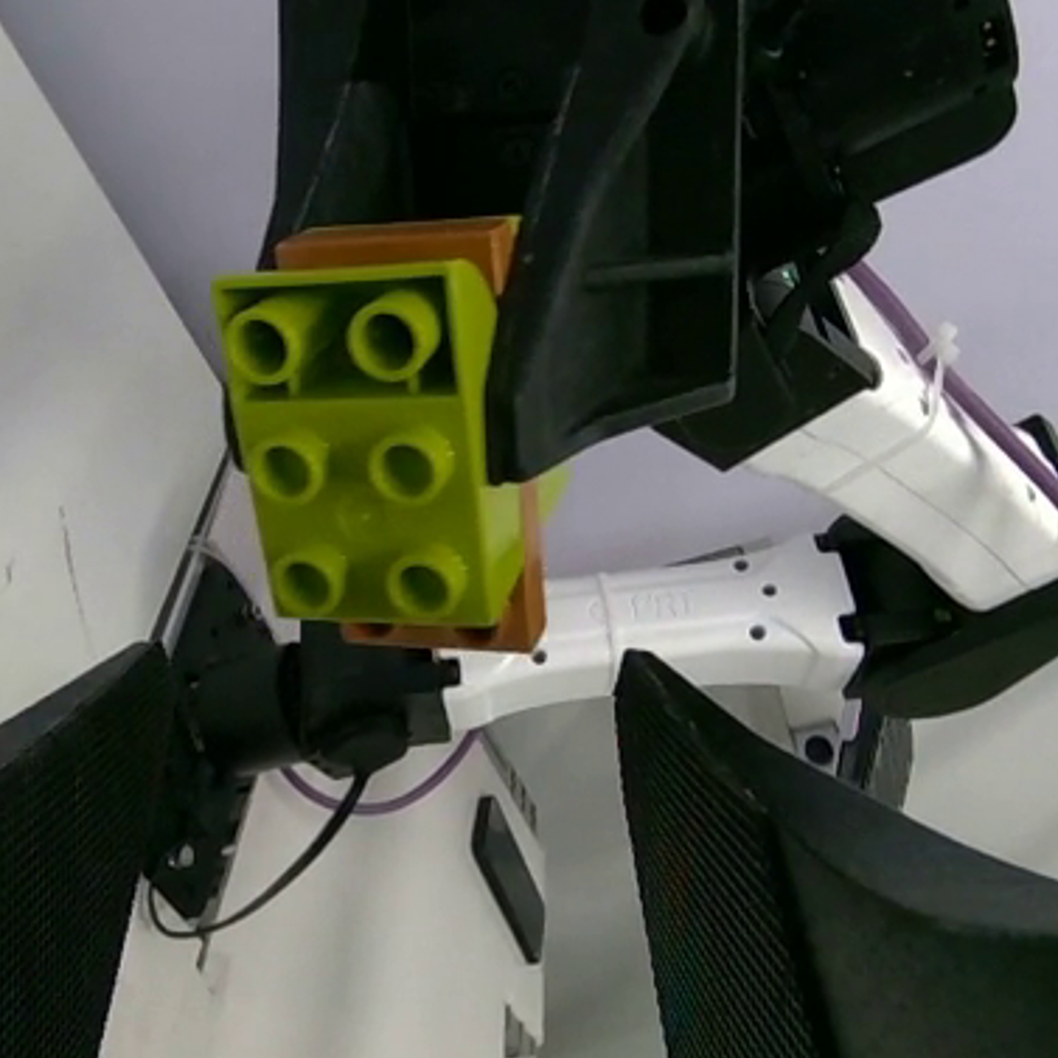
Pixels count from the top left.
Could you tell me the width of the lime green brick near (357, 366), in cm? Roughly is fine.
3

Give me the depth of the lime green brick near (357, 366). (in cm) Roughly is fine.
14

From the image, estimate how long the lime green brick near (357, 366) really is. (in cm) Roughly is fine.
4

